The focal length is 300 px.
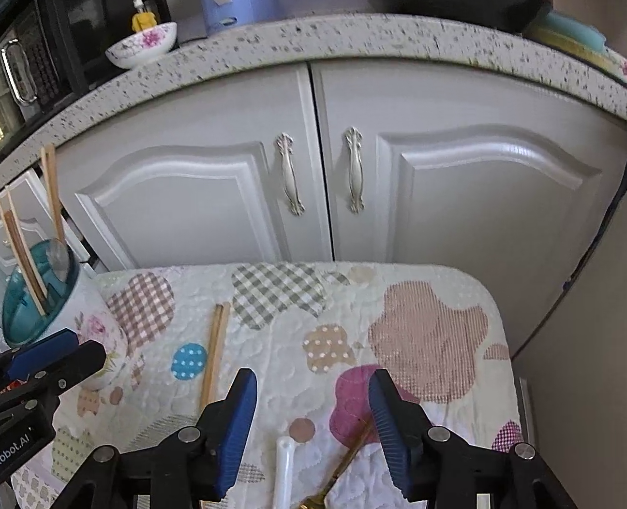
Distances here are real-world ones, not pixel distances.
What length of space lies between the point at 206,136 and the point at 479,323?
13.79 inches

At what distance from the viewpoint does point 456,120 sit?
0.27 meters

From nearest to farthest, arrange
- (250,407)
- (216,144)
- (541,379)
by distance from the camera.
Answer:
(250,407) < (216,144) < (541,379)

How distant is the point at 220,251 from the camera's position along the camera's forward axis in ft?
1.42

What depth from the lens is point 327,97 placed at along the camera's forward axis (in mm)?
268

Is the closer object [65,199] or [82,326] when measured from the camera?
[82,326]

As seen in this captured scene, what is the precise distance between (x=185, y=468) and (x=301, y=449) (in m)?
0.17

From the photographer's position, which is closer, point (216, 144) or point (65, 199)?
point (216, 144)

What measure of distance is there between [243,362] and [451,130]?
1.045ft

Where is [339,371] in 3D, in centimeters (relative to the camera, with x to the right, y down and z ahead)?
(2.3, 10.1, 24.4)

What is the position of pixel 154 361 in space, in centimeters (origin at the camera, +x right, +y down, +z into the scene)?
(-17.0, 10.8, 26.9)

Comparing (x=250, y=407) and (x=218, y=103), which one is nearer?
(x=250, y=407)

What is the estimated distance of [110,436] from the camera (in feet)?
0.68

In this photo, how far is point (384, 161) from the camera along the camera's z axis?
316mm

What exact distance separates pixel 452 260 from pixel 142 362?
1.392 feet

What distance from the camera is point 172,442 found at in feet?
0.21

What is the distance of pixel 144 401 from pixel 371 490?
0.23 metres

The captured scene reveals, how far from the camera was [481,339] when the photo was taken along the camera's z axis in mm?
244

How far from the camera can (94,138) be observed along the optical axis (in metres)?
0.29

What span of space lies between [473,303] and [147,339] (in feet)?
1.17

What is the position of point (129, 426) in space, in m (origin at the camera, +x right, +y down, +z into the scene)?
(-0.182, 0.160, 0.215)

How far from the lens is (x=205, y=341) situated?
0.923 ft

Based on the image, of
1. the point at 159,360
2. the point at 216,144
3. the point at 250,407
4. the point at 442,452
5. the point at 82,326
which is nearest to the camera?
the point at 442,452
